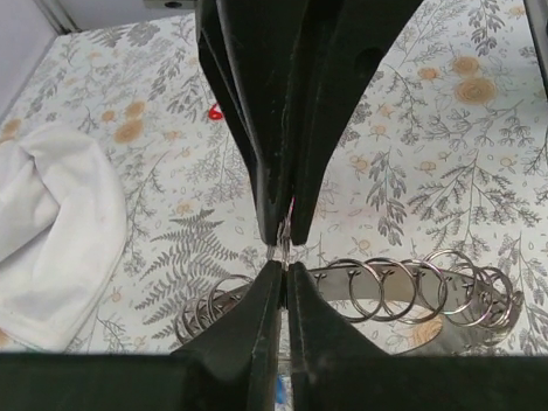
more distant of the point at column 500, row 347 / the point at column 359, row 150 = point at column 359, row 150
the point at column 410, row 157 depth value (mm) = 429
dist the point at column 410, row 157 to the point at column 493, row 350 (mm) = 192
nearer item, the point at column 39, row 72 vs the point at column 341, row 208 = point at column 341, row 208
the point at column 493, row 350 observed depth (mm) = 310
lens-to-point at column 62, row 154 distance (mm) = 505
